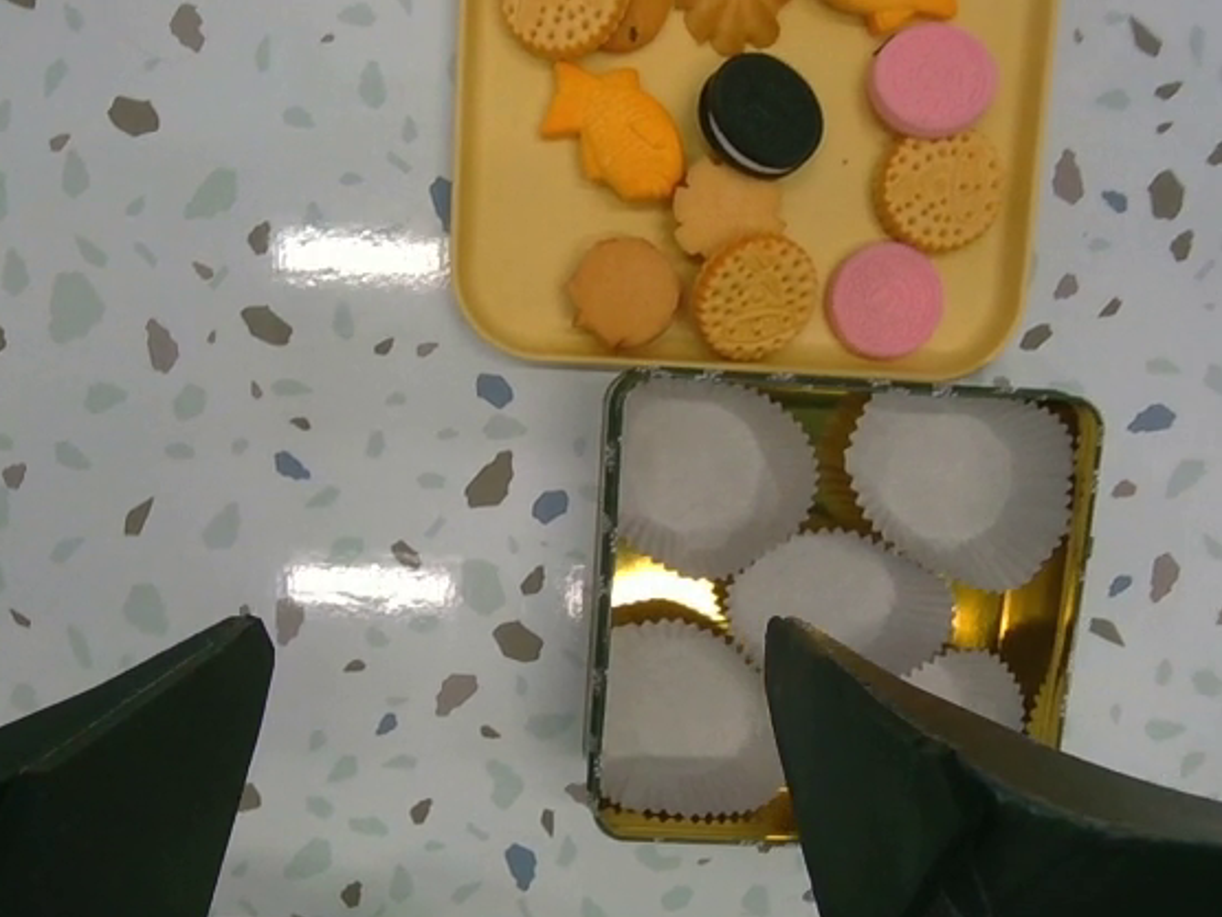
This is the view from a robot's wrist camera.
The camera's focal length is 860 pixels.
**Question:** Where the yellow tray seen at (530, 214) currently is, that's where the pink cookie seen at (935, 75) should go; what's the move in the camera's left/right, up/down and forward/back directions?
**Answer:** left 5.9 inches / down 1.9 inches / forward 0.6 inches

**Question:** Is the pink cookie over 1.2 inches wide? Reply YES or NO.
**Answer:** YES

